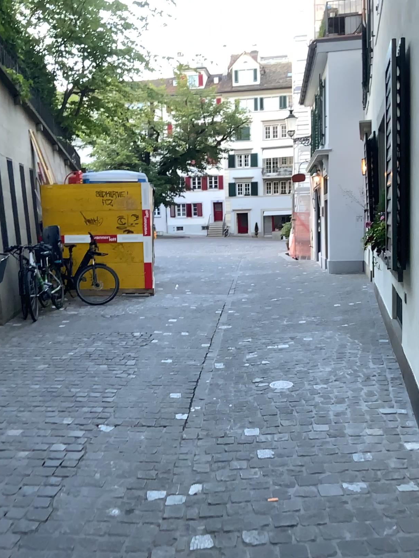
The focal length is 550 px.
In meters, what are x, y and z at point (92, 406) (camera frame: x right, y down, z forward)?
(-0.83, 0.91, 3.96)

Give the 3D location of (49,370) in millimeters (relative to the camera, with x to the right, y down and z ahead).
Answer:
(-1419, 808, 4902)

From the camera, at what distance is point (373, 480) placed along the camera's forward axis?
2.64 metres

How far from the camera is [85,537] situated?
7.57 ft

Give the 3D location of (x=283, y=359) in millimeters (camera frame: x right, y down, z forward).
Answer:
(674, 737, 4996)

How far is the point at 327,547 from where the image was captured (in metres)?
2.15

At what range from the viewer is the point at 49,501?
2.60 m

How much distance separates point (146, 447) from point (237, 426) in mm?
601

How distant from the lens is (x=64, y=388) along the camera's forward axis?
4.39 m

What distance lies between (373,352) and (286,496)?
2682 mm

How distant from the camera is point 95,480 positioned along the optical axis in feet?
9.24

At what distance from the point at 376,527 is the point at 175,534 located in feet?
2.73

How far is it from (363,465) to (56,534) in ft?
4.95

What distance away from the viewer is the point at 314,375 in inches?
175

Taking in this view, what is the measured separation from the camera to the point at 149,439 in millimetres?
3352

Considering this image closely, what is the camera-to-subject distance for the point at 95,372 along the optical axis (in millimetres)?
4840
